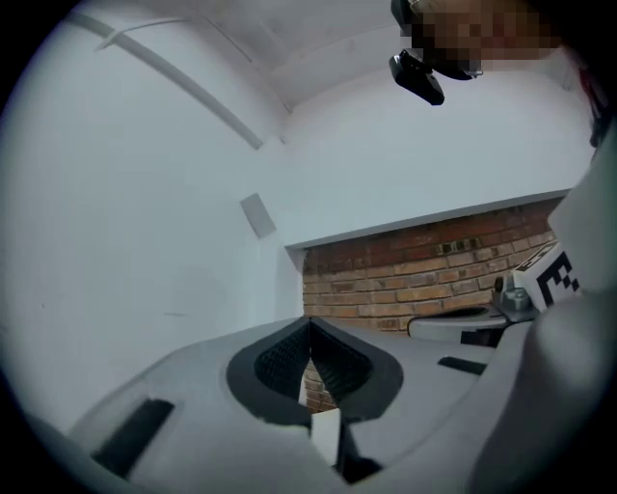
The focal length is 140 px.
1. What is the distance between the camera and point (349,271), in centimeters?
69.9 centimeters or so.
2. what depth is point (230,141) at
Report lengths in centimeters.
Its depth is about 70.6 centimeters.
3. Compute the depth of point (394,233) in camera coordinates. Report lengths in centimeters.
Depth: 63.0 centimeters.
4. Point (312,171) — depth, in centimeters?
Looks like 81.8 centimeters.
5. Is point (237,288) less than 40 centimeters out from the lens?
no
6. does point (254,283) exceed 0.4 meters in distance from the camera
yes
